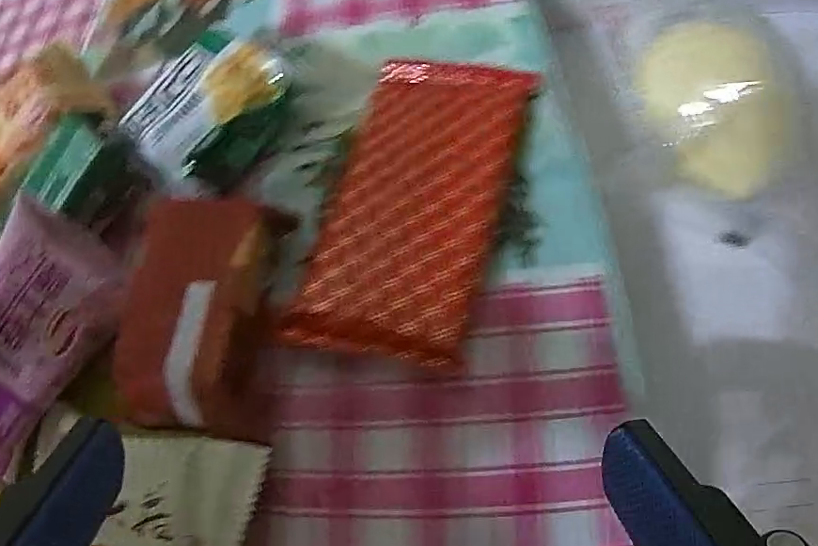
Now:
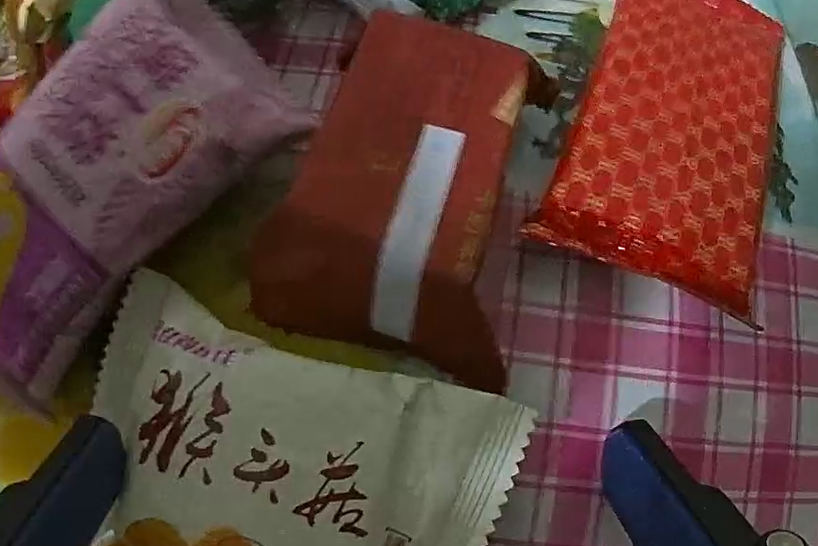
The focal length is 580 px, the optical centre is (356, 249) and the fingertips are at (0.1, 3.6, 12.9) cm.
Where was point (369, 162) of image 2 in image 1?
[156, 320]
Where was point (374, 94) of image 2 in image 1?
[158, 270]
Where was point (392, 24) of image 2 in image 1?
[169, 212]
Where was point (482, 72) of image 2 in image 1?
[225, 232]
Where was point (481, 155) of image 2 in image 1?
[223, 296]
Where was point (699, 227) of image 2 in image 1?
[406, 304]
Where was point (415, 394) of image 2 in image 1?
[195, 449]
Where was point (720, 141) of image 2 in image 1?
[438, 221]
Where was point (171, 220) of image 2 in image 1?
[69, 375]
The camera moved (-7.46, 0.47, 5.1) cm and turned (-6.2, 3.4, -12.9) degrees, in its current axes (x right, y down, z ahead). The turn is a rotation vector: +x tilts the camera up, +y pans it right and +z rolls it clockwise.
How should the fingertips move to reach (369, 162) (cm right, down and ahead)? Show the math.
Same point in image 1: (156, 320)
Lens distortion: small
Without the rotation = (156, 320) rotated by (6.2, -3.4, 12.9) degrees = (114, 207)
Disparity in x = 114 - 369 = -255 px
Pixels from centre = 114 - 356 = -242 px
Depth = (focal length × move right - pixels from centre × move ahead) / disparity = (580 × (-7.46) - (-242) × 5.1) / (-255) = (-4326.8 - (-1234.2)) / (-255) = -3092.6 / (-255) = 12.1 cm
Right of the camera = (x - centre x) × depth / focal length = (369 - 356) × 12.1 / 580 = 0.3 cm
Down from the camera = (y - centre y) × depth / focal length = (162 - 249) × 12.1 / 580 = -1.8 cm
Offset = (right, down, depth) - fingertips = (0.3, -1.8, 12.1) - (0.1, 3.6, 12.9) = (0.2, -5.4, -0.8) cm
Is that point where the fingertips would close? no
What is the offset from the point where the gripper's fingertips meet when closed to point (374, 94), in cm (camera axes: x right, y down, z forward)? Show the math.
Same point in image 1: (158, 270)
Lens distortion: small
Without the rotation = (158, 270) rotated by (6.2, -3.4, 12.9) degrees = (125, 157)
Disparity in x = 125 - 374 = -249 px
Pixels from centre = 125 - 356 = -231 px
Depth = (focal length × move right - pixels from centre × move ahead) / disparity = (580 × (-7.46) - (-231) × 5.1) / (-249) = (-4326.8 - (-1178.1)) / (-249) = -3148.7 / (-249) = 12.6 cm
Right of the camera = (x - centre x) × depth / focal length = (374 - 356) × 12.6 / 580 = 0.4 cm
Down from the camera = (y - centre y) × depth / focal length = (94 - 249) × 12.6 / 580 = -3.4 cm
Offset = (right, down, depth) - fingertips = (0.4, -3.4, 12.6) - (0.1, 3.6, 12.9) = (0.3, -7.0, -0.3) cm
Is that point where the fingertips would close? no
